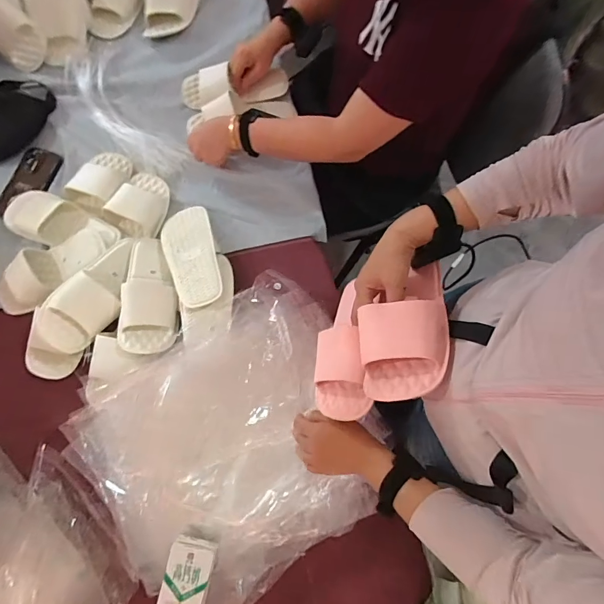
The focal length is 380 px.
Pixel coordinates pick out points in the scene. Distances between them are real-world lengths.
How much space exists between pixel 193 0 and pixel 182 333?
29.69 inches

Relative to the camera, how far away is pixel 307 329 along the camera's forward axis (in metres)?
0.641

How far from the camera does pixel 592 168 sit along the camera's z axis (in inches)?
12.21

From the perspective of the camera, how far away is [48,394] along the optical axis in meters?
0.642

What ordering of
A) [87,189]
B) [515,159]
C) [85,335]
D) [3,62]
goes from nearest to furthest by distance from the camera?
[515,159], [85,335], [87,189], [3,62]

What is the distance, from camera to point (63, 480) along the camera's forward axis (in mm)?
612

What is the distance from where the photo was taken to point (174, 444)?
60.4 cm

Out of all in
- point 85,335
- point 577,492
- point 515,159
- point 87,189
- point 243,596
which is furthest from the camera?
point 87,189

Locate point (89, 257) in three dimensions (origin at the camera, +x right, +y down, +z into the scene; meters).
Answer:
(-0.384, -0.081, 0.688)

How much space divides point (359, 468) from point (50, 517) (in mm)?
483

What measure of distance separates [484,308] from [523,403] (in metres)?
0.164

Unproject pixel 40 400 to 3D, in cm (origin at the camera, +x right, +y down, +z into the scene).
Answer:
(-43.8, 16.5, 63.6)

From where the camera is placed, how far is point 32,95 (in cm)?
77.9

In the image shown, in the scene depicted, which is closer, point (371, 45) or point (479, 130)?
point (371, 45)

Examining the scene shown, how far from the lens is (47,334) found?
2.047ft

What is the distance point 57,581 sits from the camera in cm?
53.7

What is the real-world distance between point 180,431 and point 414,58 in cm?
70.6

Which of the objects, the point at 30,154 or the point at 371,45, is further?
the point at 30,154

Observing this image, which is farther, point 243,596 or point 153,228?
point 153,228

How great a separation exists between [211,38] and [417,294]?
787 mm

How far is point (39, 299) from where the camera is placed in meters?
0.684

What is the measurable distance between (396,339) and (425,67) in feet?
1.604

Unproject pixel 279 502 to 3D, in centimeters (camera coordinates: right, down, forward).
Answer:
(-3.4, 30.4, 57.7)
